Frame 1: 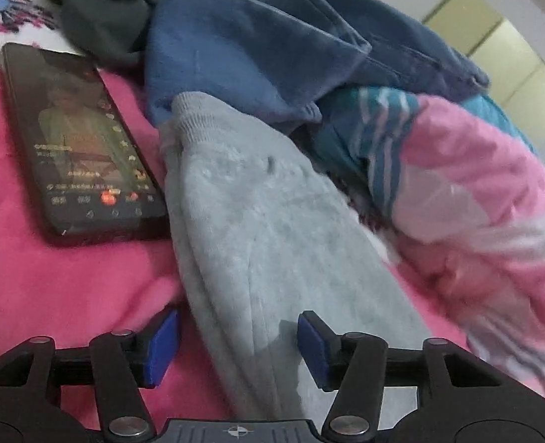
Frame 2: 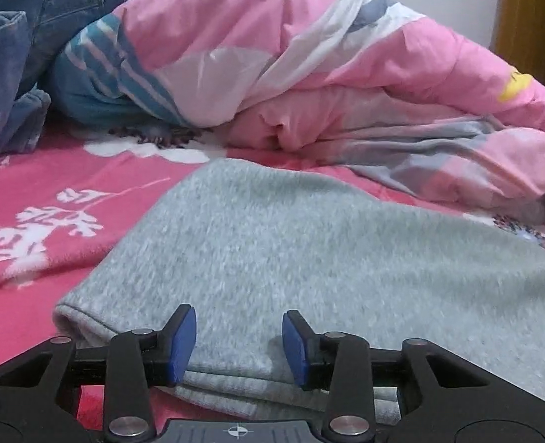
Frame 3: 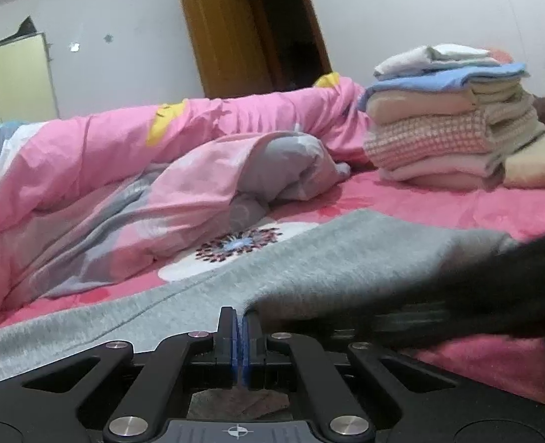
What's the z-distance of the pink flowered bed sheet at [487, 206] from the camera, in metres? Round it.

roughly 0.41 m

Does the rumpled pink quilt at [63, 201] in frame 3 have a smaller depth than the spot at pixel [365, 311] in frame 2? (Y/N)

N

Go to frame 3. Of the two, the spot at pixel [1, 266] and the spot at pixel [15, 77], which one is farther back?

the spot at pixel [15, 77]

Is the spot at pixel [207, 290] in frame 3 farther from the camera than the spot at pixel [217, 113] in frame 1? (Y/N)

Y

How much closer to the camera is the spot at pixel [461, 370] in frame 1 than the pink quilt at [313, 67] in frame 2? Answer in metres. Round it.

0.34 m

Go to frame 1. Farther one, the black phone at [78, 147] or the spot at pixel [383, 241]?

the spot at pixel [383, 241]

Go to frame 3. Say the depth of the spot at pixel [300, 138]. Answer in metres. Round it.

roughly 0.63 m

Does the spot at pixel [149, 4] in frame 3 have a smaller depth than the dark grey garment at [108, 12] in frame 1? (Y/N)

N

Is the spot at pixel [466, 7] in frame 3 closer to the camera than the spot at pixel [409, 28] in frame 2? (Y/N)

N

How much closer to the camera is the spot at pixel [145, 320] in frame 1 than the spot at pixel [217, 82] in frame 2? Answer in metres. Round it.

0.29 m

